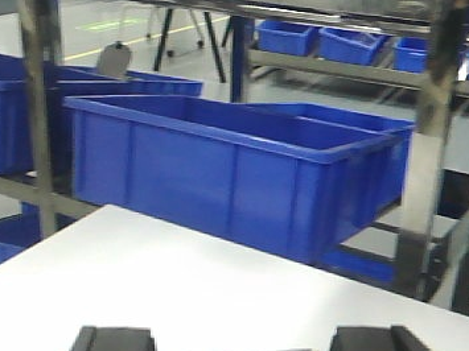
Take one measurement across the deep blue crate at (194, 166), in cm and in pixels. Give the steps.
Real span ≈ 51.1 cm
Edges: (75, 143), (375, 203)
Span in pixels = √((375 - 75)² + (203 - 143)²) = 306 px
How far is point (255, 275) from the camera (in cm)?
80.1
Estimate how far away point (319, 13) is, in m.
1.056
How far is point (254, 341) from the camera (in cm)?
68.4
